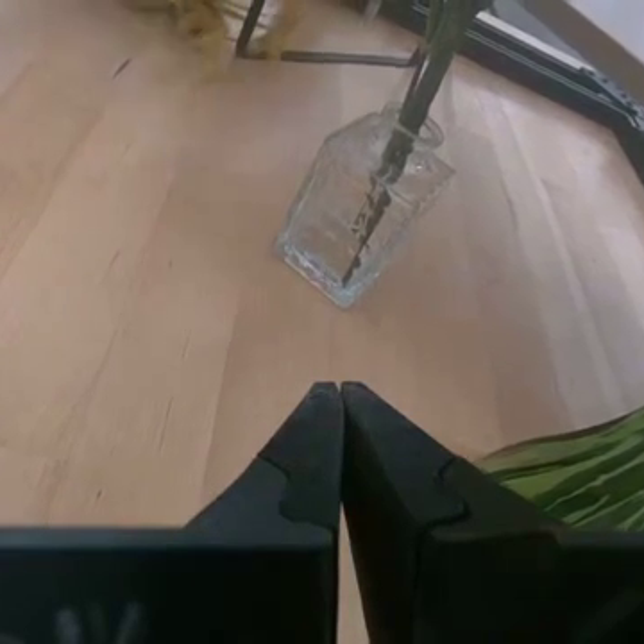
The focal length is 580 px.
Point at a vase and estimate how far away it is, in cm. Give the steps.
Pixel: (365, 194)
Endpoints: (302, 274), (407, 132)
Apparent size = √((407 - 302)² + (274 - 132)²) = 177 px
True size ≈ 8.3 cm
Distance = focal length · true size / apparent size = 580 · 8.3 / 177 = 27.2 cm
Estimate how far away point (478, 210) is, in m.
0.41
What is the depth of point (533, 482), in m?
0.20
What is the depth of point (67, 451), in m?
0.19
